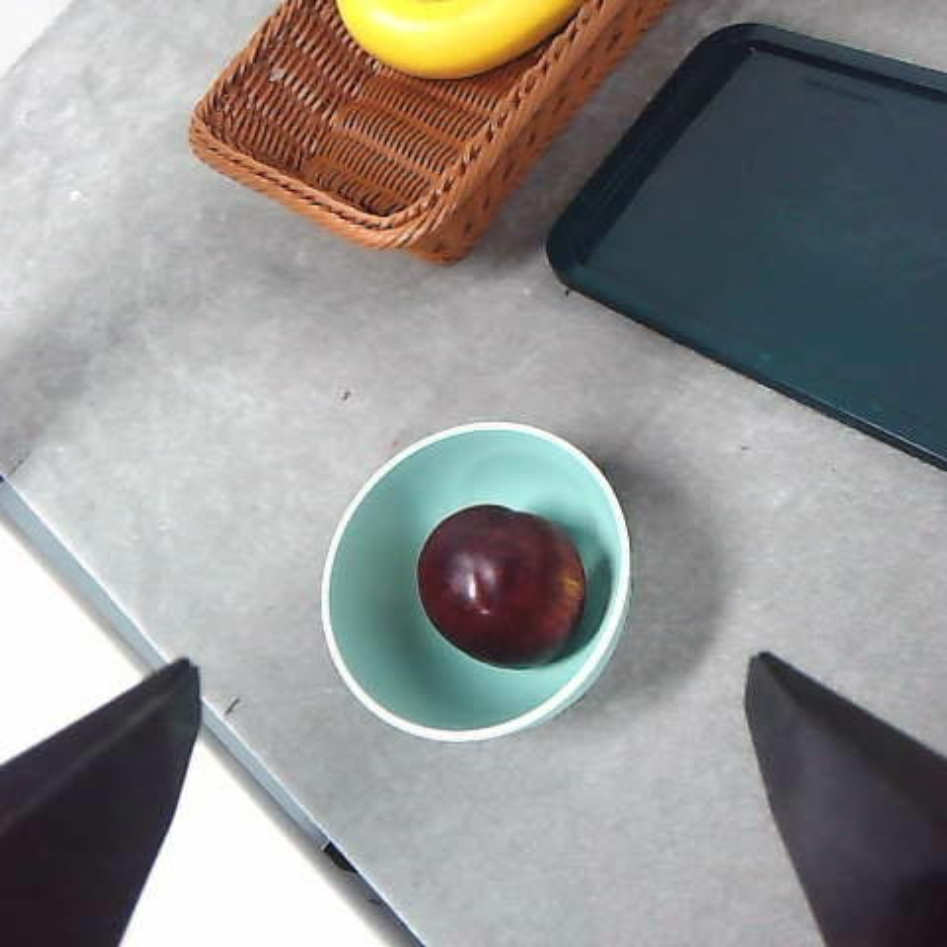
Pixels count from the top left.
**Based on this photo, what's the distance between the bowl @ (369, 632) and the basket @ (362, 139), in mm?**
299mm

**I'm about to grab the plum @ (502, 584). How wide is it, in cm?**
6.3cm

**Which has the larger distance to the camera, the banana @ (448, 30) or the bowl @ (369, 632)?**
The banana

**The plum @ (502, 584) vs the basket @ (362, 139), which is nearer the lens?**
The plum

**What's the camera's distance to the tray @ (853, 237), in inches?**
14.9in

